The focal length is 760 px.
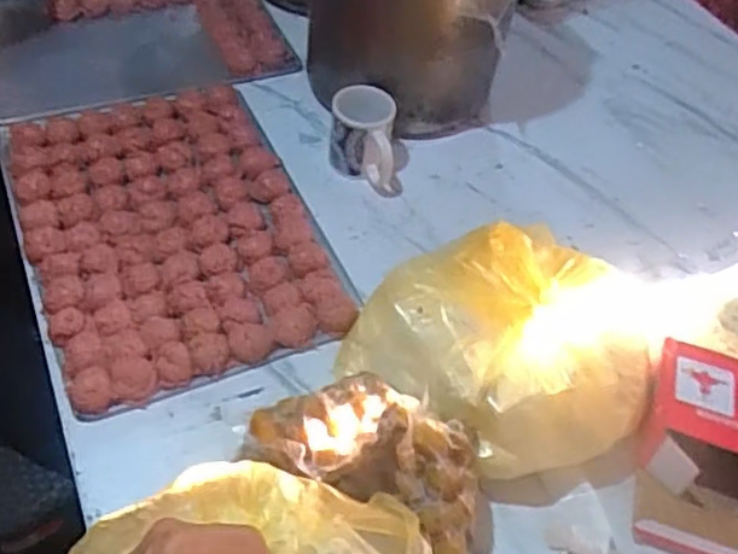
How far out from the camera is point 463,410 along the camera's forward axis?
0.70 m

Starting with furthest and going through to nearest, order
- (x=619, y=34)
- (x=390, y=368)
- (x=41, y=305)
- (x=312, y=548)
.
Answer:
(x=619, y=34), (x=41, y=305), (x=390, y=368), (x=312, y=548)

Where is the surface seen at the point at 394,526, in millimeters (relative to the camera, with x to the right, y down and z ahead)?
(17, 170, 525)

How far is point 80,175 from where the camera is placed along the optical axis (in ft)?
3.00

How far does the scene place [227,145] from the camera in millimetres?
980

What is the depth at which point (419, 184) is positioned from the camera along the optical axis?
1010 mm

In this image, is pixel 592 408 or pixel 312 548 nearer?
pixel 312 548

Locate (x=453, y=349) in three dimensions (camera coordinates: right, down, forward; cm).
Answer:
(7.8, 6.6, 70.9)

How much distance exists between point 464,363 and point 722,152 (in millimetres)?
659

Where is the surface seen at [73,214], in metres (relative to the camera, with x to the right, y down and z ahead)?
(-0.343, -0.073, 0.873)

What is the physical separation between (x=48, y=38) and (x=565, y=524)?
0.93m

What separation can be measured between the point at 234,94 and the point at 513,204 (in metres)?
0.41

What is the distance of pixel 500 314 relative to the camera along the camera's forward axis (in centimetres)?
73.3

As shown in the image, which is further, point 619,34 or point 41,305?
point 619,34

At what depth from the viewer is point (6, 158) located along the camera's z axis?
0.92m

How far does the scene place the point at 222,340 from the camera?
0.80m

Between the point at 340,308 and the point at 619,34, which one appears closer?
the point at 340,308

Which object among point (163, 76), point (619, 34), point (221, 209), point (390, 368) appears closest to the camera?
point (390, 368)

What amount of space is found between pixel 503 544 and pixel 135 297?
0.45 m

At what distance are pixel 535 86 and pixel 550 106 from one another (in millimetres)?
38

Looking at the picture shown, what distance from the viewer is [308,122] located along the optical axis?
3.457ft

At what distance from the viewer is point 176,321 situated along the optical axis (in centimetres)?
80.7

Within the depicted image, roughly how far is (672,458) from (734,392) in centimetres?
8.8
